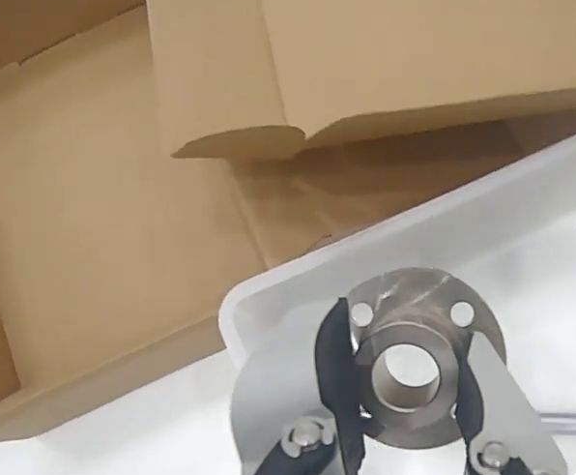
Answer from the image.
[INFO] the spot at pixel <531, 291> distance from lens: 0.313 m
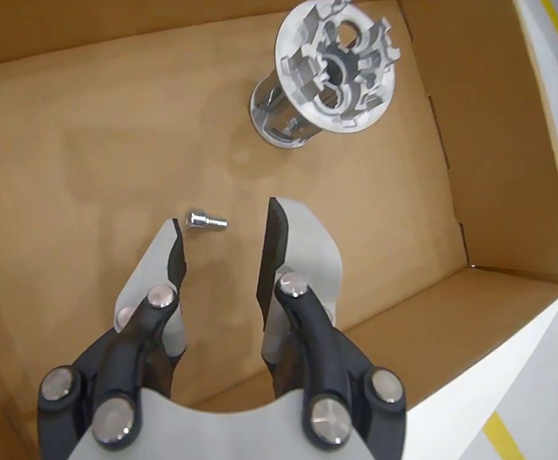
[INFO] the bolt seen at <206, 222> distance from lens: 0.146 m
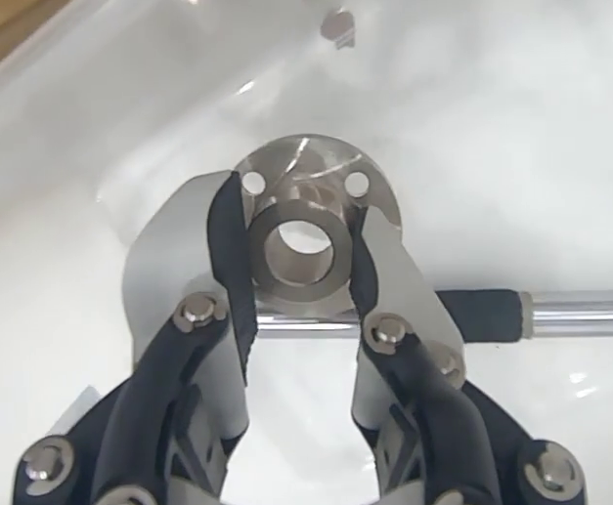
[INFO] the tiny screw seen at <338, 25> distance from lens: 0.152 m
